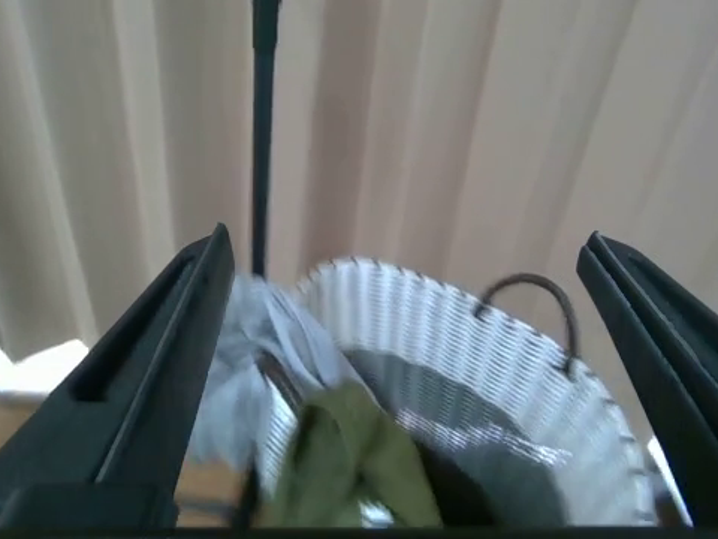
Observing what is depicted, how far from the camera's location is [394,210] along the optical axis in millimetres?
802

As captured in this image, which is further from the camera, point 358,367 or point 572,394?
point 358,367

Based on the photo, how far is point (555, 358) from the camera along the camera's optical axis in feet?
1.82

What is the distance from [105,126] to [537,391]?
0.70m

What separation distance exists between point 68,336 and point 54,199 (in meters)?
0.30

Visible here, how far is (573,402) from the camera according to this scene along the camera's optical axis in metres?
0.54

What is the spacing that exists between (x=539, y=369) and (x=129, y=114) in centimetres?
67.2

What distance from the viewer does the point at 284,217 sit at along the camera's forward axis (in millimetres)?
824

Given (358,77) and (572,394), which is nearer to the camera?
(572,394)

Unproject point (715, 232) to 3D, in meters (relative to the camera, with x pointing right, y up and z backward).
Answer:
(0.550, 0.056, -0.734)

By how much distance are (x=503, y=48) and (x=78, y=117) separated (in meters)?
0.61

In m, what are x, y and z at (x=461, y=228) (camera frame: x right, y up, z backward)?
(0.173, 0.069, -0.821)

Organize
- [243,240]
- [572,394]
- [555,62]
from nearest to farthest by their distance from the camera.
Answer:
[572,394]
[555,62]
[243,240]

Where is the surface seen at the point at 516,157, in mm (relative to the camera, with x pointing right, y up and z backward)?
(246, 173, -754)

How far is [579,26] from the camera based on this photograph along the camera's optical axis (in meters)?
0.65

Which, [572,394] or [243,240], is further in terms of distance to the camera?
[243,240]

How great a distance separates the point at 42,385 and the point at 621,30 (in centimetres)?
114.8

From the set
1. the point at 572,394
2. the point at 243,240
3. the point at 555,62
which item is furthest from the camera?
the point at 243,240

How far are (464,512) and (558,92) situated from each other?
24.80 inches

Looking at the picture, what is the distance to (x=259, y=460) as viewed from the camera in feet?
1.55

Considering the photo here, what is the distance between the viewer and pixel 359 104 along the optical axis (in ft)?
2.32

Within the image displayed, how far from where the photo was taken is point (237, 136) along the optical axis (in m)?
0.75

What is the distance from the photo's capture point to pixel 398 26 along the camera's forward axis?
653 mm
